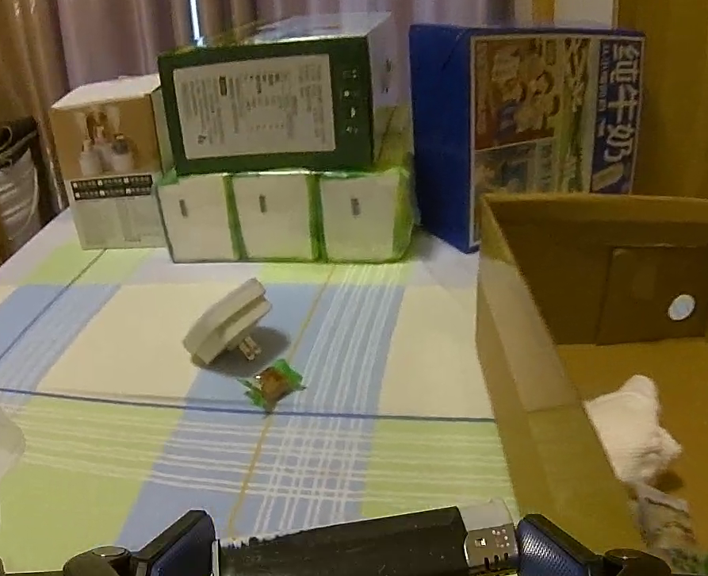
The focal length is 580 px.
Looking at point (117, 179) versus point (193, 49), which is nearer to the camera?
point (193, 49)

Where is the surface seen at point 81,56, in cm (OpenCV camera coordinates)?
(-76.7, -68.5, 148.6)

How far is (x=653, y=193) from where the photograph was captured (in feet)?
2.437

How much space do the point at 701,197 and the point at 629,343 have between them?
42.6 centimetres

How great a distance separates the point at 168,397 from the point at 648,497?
13.52 inches

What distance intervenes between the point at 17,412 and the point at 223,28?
1.278 meters

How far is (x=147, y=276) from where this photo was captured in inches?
23.68

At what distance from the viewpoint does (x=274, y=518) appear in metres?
0.331

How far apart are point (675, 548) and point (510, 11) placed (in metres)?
1.398

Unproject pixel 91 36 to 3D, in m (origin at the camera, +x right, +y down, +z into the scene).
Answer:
(-0.729, -0.735, 1.461)

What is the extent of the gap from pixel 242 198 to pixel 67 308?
21.1 cm

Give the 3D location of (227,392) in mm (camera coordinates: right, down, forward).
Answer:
(-96, 77, 437)

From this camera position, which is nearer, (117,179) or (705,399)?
(705,399)

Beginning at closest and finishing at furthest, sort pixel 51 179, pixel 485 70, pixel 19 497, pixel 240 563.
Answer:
pixel 240 563 < pixel 19 497 < pixel 485 70 < pixel 51 179

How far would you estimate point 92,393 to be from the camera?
44.4 cm

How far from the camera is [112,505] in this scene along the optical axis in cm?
34.2

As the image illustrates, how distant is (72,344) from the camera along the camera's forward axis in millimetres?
505

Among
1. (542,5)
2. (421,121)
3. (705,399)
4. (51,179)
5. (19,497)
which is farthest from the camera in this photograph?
(51,179)

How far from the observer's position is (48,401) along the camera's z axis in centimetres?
43.7

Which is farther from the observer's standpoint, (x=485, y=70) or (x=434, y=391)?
(x=485, y=70)

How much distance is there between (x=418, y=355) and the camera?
462mm

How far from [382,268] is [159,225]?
0.845 feet

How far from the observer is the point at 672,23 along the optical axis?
627mm
